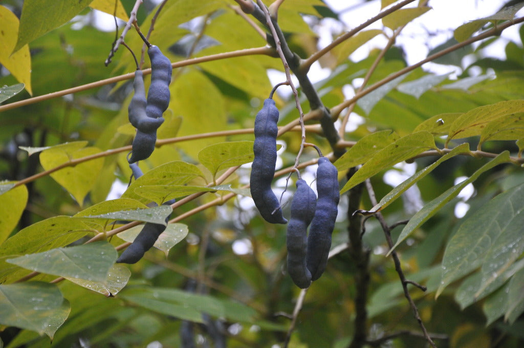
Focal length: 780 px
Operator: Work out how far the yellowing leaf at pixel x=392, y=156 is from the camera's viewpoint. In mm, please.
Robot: 614 mm
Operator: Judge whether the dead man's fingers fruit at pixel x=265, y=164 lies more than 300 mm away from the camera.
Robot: Yes
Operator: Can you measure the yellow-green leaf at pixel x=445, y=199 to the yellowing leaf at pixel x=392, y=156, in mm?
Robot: 62 mm
